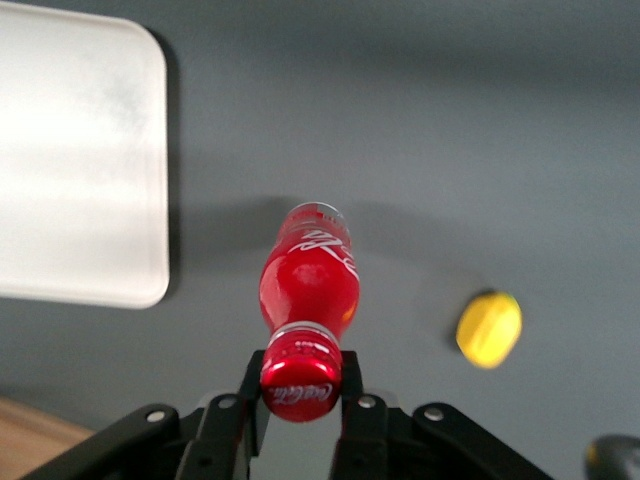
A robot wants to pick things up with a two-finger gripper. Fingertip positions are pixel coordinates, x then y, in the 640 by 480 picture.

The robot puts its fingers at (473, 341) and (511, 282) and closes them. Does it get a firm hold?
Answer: No

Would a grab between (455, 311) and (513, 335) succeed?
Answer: Yes

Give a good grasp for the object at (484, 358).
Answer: [[453, 349], [504, 286]]

